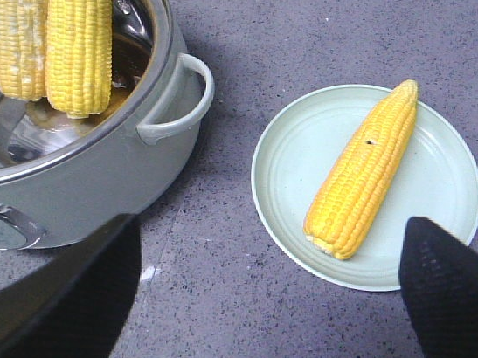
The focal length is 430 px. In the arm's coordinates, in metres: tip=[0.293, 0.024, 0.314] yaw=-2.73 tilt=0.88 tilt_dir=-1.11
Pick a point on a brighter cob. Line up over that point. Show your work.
Brighter cob: at (346, 204)
Where the gripper would land: (288, 335)
Offset right in the image ≈ 0.046 m
Offset up in the image ≈ 0.089 m
Image right, in the arm's axes = (cos(yaw), sin(yaw)) = (cos(-2.73), sin(-2.73)) = (-0.916, -0.400)
Image up, in the arm's axes = (-sin(yaw), cos(yaw)) = (0.400, -0.916)
Move = offset right × image right + offset up × image up = 0.046 × (-0.916, -0.400) + 0.089 × (0.400, -0.916) = (-0.007, -0.100) m
Target = tip + move = (0.293, 0.024) + (-0.007, -0.100) = (0.286, -0.076) m
Length of the move = √((-0.007)² + (-0.100)²) = 0.100 m
Lined up already (within 0.02 m)? 0.100 ≥ 0.02, so no
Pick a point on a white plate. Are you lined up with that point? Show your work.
White plate: at (437, 181)
Where the gripper would land: (288, 335)
Offset right in the image ≈ 0.134 m
Offset up in the image ≈ 0.128 m
Image right, in the arm's axes = (cos(yaw), sin(yaw)) = (cos(-2.73), sin(-2.73)) = (-0.916, -0.400)
Image up, in the arm's axes = (-sin(yaw), cos(yaw)) = (0.400, -0.916)
Move = offset right × image right + offset up × image up = 0.134 × (-0.916, -0.400) + 0.128 × (0.400, -0.916) = (-0.072, -0.171) m
Target = tip + move = (0.293, 0.024) + (-0.072, -0.171) = (0.221, -0.147) m
Length of the move = √((-0.072)² + (-0.171)²) = 0.186 m
Lined up (within 0.02 m)? 0.186 ≥ 0.02, so no
